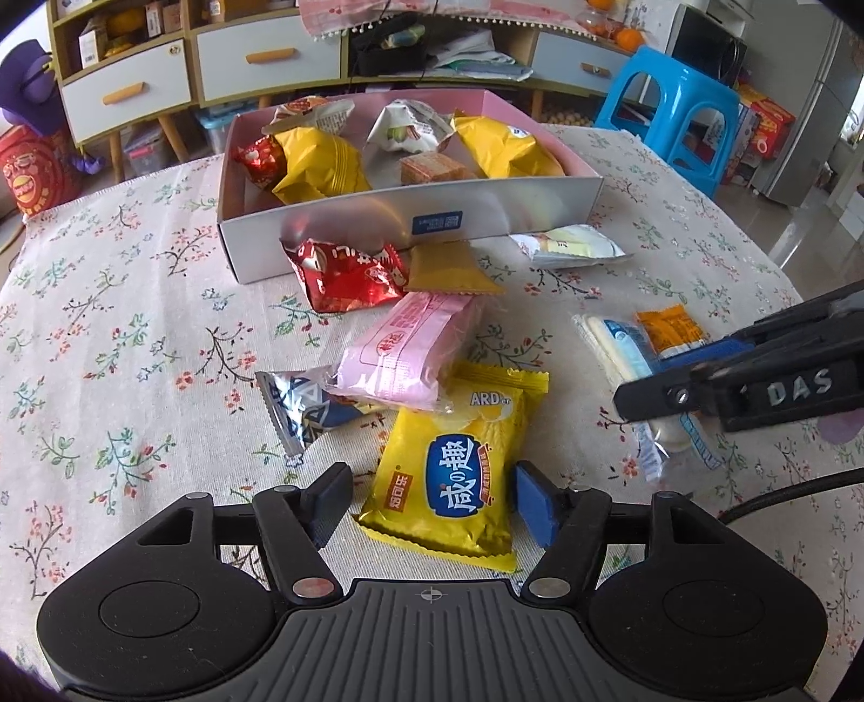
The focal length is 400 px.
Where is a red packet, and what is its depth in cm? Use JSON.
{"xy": [343, 278], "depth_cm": 19.5}
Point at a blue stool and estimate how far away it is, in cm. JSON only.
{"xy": [688, 91], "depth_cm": 69.2}
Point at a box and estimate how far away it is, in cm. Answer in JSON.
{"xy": [409, 215], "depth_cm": 22.0}
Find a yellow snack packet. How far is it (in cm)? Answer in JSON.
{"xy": [439, 495], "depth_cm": 14.0}
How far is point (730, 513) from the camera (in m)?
0.158
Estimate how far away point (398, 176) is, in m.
0.294
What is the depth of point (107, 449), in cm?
15.1
